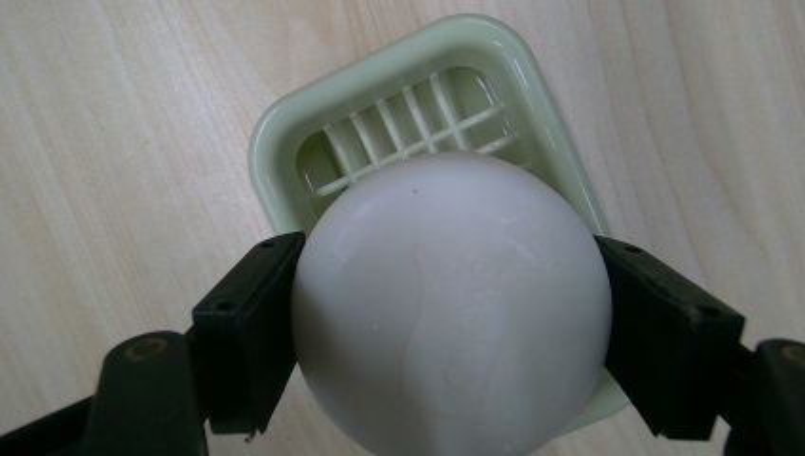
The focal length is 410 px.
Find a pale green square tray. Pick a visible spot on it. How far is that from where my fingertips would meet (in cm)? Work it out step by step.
Where the fingertips would meet: at (434, 251), depth ≈ 11.2 cm
Pale green square tray: at (280, 143), depth ≈ 11.5 cm
Forward = object depth - fingertip depth = 11.5 - 11.2 = 0.3 cm
Right of the fingertips ≈ -4.3 cm
Down from the fingertips ≈ -3.0 cm
Straight-line distance = √(forward² + right² + down²) = √(0.3² + (-4.3)² + (-3.0)²) = 5.3 cm
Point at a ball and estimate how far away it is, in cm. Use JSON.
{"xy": [452, 304], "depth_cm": 7.3}
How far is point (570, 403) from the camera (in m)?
0.08
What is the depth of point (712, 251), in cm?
14.6
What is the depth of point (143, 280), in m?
0.15
